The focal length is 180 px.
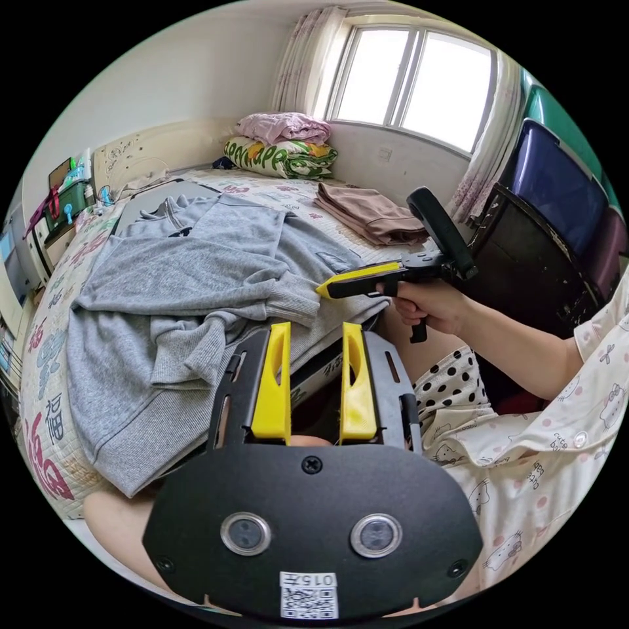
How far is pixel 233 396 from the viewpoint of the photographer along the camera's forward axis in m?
0.072

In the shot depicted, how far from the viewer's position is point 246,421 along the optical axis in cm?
6.3

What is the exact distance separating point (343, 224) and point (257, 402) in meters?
0.748

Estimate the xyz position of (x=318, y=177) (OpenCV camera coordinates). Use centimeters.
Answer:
(2.3, -138.5, 146.6)

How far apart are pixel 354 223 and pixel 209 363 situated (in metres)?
0.691

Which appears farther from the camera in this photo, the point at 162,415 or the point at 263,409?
the point at 162,415

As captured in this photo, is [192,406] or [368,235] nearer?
[192,406]

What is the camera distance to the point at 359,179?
1423 millimetres

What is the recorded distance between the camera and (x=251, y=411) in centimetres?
6.7

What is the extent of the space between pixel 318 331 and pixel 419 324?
0.510 feet

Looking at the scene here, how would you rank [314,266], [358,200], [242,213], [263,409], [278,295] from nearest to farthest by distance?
[263,409] → [278,295] → [314,266] → [242,213] → [358,200]

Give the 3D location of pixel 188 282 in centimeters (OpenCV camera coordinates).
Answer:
(-24.6, -7.4, 30.0)

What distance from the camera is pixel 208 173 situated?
4.255ft

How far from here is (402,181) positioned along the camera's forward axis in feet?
3.850

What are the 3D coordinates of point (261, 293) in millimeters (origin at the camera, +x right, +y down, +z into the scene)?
(-83, -41, 269)

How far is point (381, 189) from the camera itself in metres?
1.345

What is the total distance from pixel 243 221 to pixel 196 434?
54.7 cm

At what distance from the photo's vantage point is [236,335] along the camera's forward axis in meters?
0.258

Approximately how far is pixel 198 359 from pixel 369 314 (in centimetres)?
30.1

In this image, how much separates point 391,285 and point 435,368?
8.69 inches

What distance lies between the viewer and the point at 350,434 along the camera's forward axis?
2.41 inches

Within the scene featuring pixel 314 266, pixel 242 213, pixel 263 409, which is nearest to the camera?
pixel 263 409
